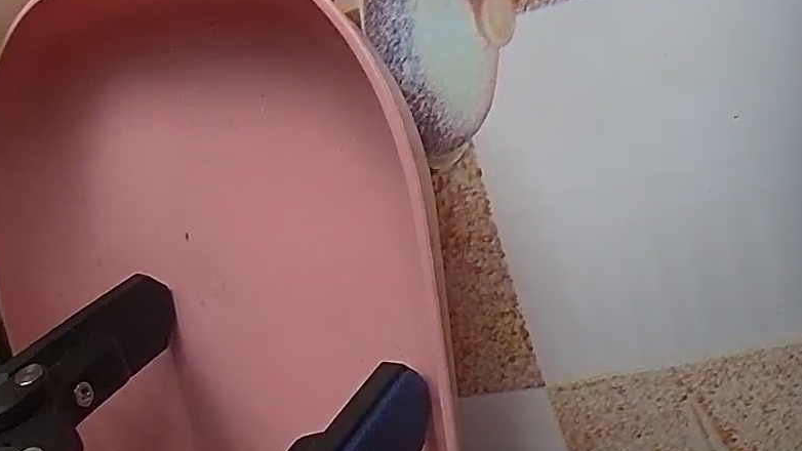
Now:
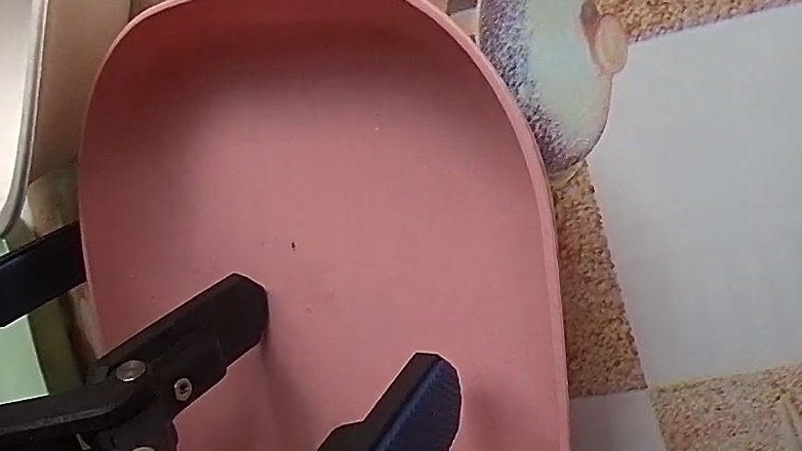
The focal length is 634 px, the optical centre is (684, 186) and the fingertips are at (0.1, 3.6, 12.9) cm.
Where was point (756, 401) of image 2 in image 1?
[661, 400]
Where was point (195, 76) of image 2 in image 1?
[89, 60]
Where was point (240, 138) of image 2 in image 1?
[134, 124]
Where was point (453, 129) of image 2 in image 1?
[334, 112]
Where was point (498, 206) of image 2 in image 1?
[378, 193]
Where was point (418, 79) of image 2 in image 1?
[300, 58]
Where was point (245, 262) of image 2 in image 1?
[146, 260]
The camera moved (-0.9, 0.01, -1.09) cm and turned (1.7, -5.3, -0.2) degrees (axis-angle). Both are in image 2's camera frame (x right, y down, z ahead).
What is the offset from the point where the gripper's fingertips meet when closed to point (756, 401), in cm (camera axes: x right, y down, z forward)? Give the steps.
Match in image 1: (661, 400)
Lens distortion: too large to triangulate
Depth ≈ 12.8 cm
Right of the camera ≈ 1.5 cm
Down from the camera ≈ 4.5 cm
Offset = (right, down, depth) − fingertips = (1.5, 4.5, 12.8) − (0.1, 3.6, 12.9) = (1.4, 0.9, -0.1) cm
Between the fingers? yes
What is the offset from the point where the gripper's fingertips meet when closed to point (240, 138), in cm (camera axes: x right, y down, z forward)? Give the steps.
Match in image 1: (134, 124)
Lens distortion: too large to triangulate
Depth ≈ 13.5 cm
Right of the camera ≈ -11.5 cm
Down from the camera ≈ -1.2 cm
Offset = (right, down, depth) − fingertips = (-11.5, -1.2, 13.5) − (0.1, 3.6, 12.9) = (-11.6, -4.8, 0.6) cm
Between the fingers? no
